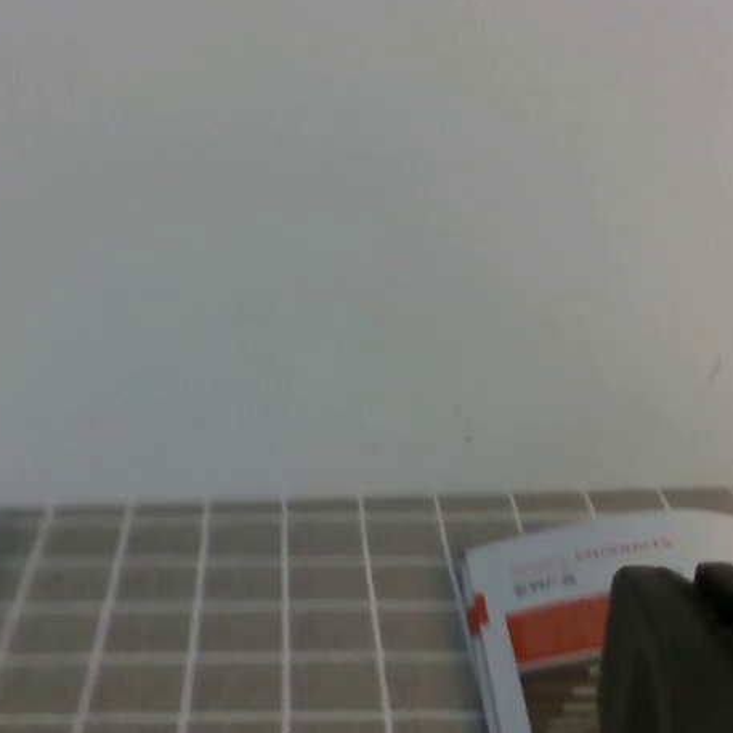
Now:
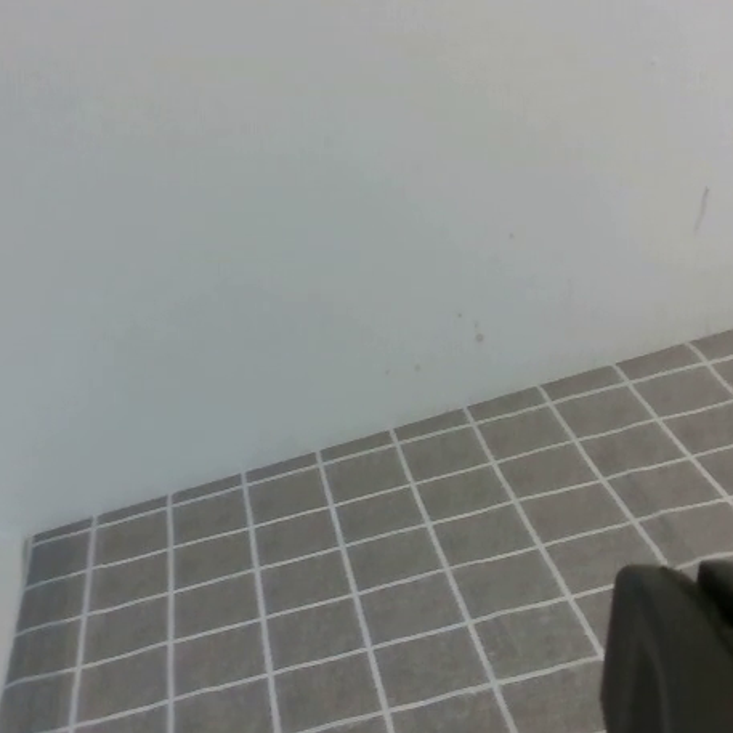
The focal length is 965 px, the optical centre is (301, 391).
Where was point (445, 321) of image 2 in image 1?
[438, 409]
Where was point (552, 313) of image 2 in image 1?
[541, 428]
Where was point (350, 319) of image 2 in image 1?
[349, 384]
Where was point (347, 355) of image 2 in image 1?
[337, 416]
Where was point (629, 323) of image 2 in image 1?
[610, 456]
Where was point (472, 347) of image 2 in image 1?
[457, 440]
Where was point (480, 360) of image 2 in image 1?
[461, 453]
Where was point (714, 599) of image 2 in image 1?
on the gripper
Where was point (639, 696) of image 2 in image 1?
on the gripper
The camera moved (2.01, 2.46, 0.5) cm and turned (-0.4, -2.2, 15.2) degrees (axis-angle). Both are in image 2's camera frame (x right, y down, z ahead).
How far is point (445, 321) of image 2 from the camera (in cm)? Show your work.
Same point in image 1: (438, 409)
Lens distortion: small
Corrected for the turn = (438, 409) rotated by (0.4, 2.2, -15.2) degrees = (475, 361)
Shift in y = 361 - 321 = 40 px
Pixels from centre = 361 - 391 = -30 px
Depth = (focal length * move down - pixels from centre * move ahead) / shift = (965 * 2.46 - (-30) * 0.5) / 40 = (2373.9 - (-15)) / 40 = 2388.9 / 40 = 59.7 cm
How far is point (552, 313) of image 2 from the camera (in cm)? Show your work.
Same point in image 1: (541, 428)
Lens distortion: small
Corrected for the turn = (541, 428) rotated by (0.4, 2.2, -15.2) degrees = (581, 352)
Shift in y = 352 - 313 = 39 px
Pixels from centre = 352 - 391 = -39 px
Depth = (focal length * move down - pixels from centre * move ahead) / shift = (965 * 2.46 - (-39) * 0.5) / 39 = (2373.9 - (-19.5)) / 39 = 2393.4 / 39 = 61.4 cm
